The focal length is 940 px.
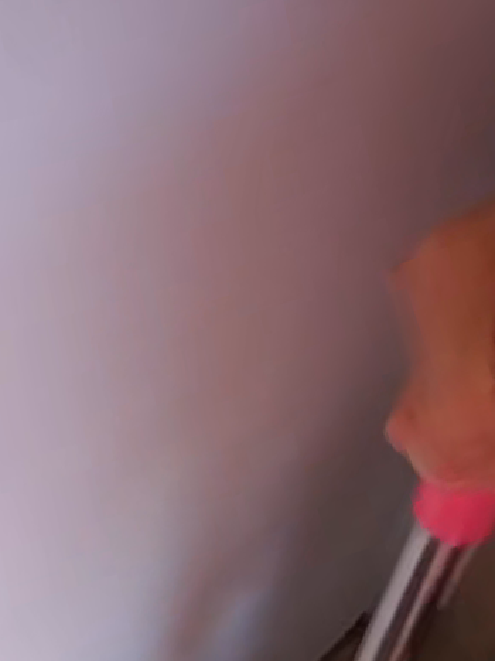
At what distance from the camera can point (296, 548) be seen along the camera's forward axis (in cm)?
93.1

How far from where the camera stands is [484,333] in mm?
261

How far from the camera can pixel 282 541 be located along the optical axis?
0.926 metres

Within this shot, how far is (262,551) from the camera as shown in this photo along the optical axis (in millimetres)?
886

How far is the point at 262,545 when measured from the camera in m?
0.894
